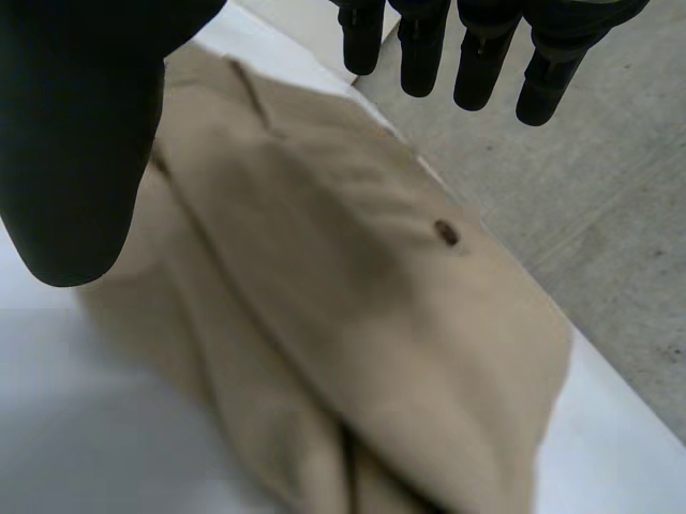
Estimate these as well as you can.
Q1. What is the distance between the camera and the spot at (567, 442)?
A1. roughly 293 millimetres

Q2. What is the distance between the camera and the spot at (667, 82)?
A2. roughly 601 millimetres

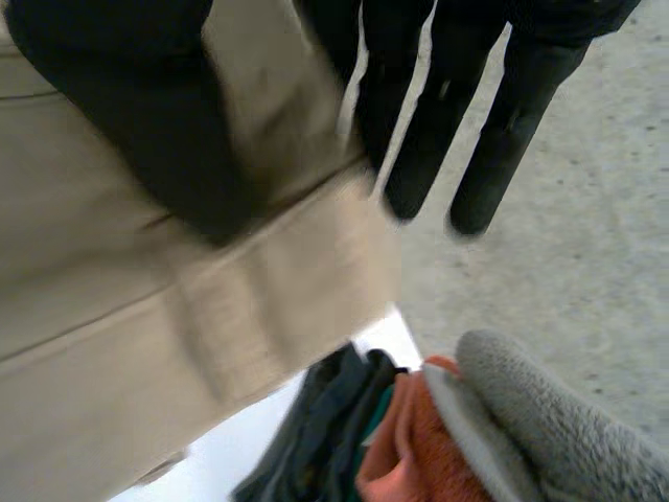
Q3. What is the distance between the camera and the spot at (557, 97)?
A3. roughly 494 millimetres

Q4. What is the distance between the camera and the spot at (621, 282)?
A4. roughly 517 millimetres

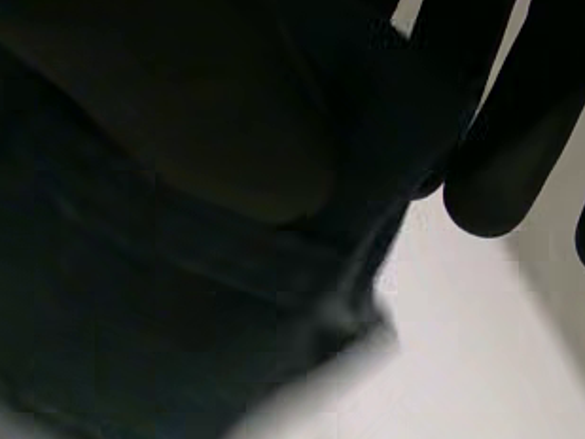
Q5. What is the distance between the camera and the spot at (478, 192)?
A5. roughly 129 millimetres

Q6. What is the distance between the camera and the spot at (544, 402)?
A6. roughly 552 millimetres

